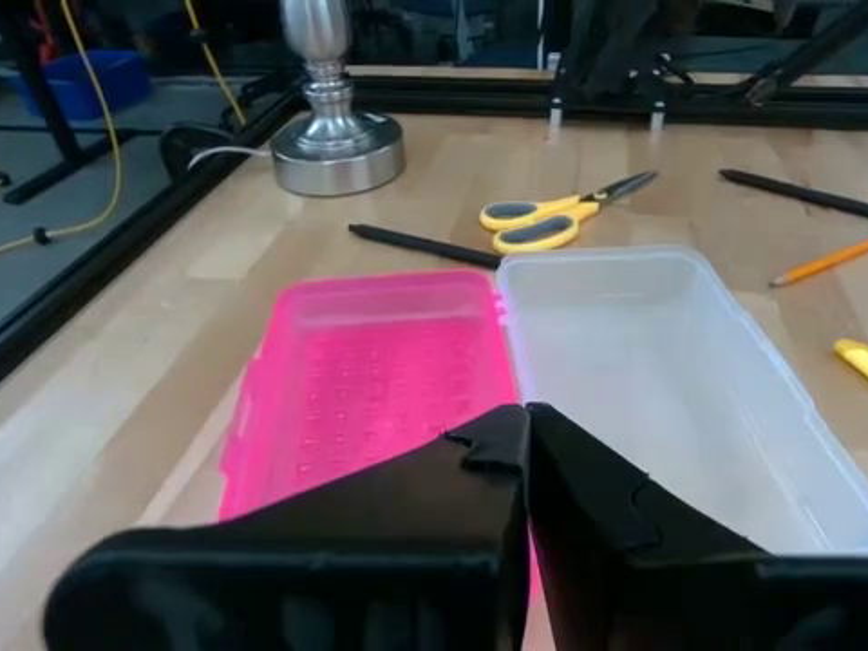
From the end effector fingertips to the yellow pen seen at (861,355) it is 320 mm.
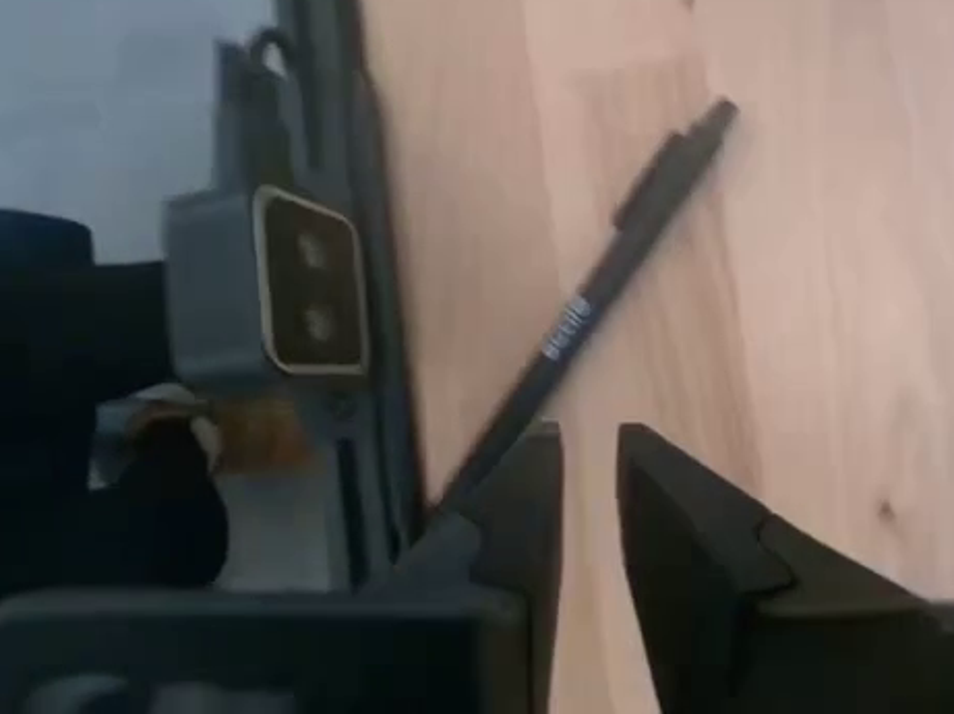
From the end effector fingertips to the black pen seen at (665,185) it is 94 mm.
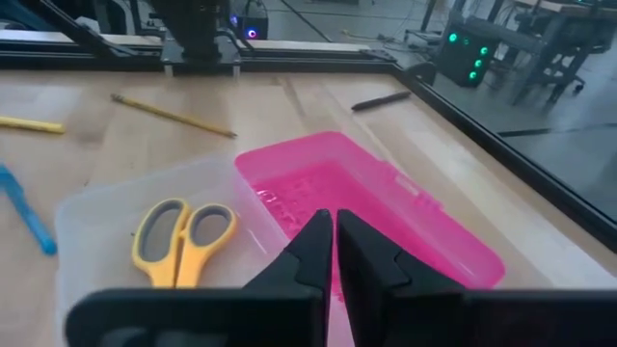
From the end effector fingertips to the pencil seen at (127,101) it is 408 mm.
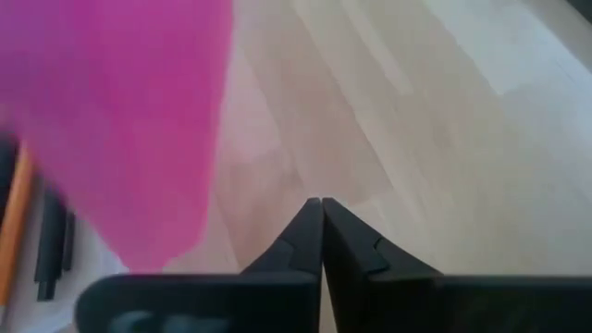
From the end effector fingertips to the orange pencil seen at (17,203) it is 165 mm.
